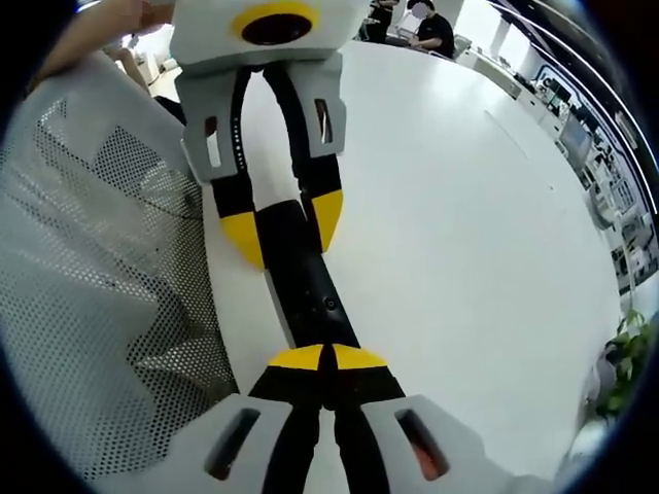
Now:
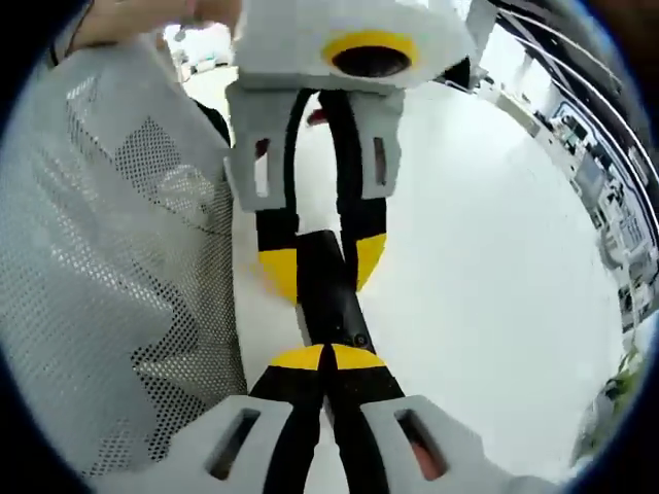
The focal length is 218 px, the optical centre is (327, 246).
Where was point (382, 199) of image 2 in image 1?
[332, 156]
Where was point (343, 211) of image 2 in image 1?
[297, 173]
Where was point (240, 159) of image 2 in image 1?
[192, 138]
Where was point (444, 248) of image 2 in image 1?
[415, 204]
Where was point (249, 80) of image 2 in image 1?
[190, 68]
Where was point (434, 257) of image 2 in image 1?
[405, 214]
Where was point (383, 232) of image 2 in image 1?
[338, 188]
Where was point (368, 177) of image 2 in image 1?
[313, 137]
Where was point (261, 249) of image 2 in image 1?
[221, 216]
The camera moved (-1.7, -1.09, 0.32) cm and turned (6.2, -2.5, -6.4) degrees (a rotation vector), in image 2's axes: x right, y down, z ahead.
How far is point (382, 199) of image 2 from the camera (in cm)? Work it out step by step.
Same point in image 1: (332, 156)
Lens distortion: small
Without the rotation = (332, 156) rotated by (-6.2, 2.5, 6.4) degrees = (350, 184)
Parallax in x = 350 - 382 = -32 px
Pixels from centre = 350 - 327 = 23 px
Depth = (focal length · move right - pixels from centre · move ahead) / parallax = (218 · (-1.7) - 23 · 0.32) / (-32) = (-370.6 - 7.36) / (-32) = -377.96 / (-32) = 11.8 cm
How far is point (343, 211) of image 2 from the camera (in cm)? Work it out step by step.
Same point in image 1: (297, 173)
Lens distortion: small
Without the rotation = (297, 173) rotated by (-6.2, 2.5, 6.4) degrees = (314, 196)
Parallax in x = 314 - 343 = -29 px
Pixels from centre = 314 - 327 = -13 px
Depth = (focal length · move right - pixels from centre · move ahead) / parallax = (218 · (-1.7) - (-13) · 0.32) / (-29) = (-370.6 - (-4.16)) / (-29) = -366.44 / (-29) = 12.6 cm
